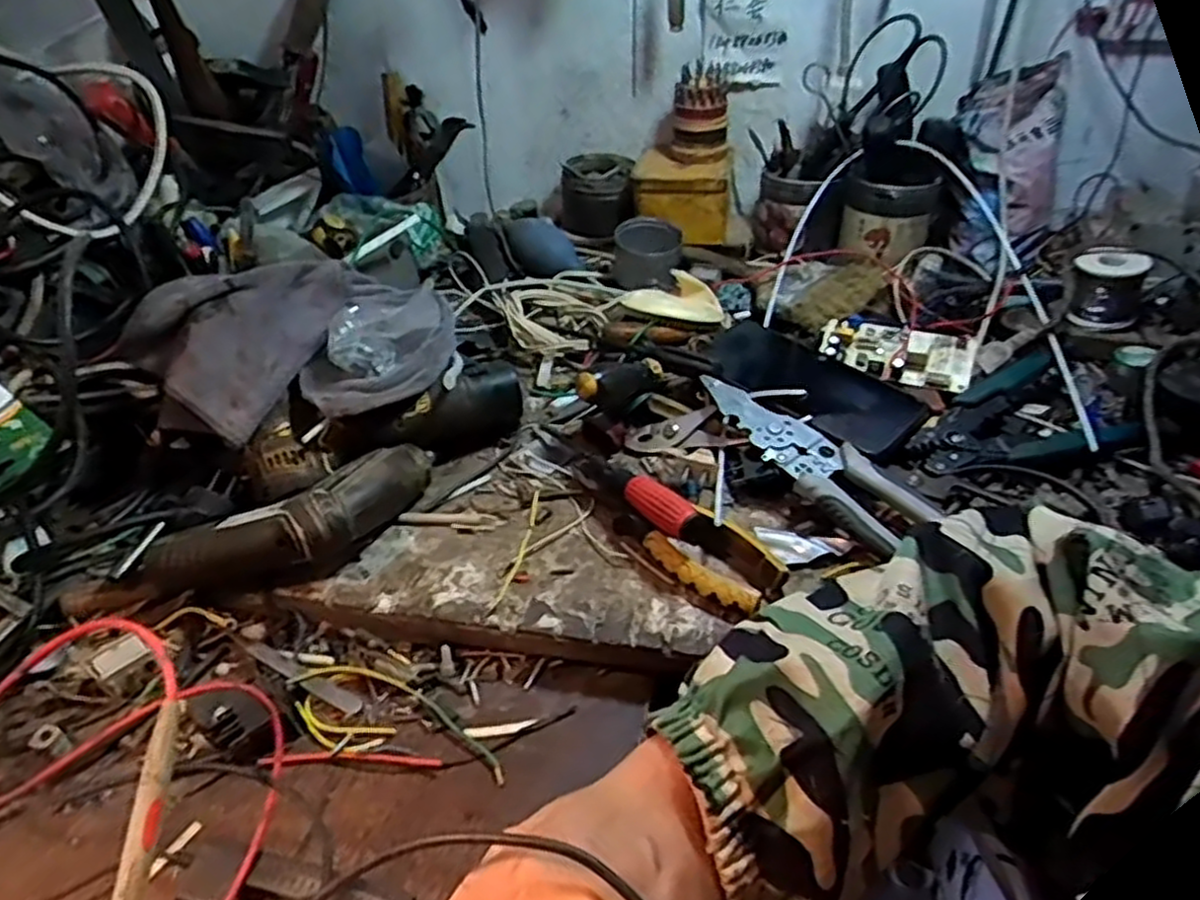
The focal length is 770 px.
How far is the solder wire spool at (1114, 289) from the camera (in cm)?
67.7
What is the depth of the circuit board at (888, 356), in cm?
63.6
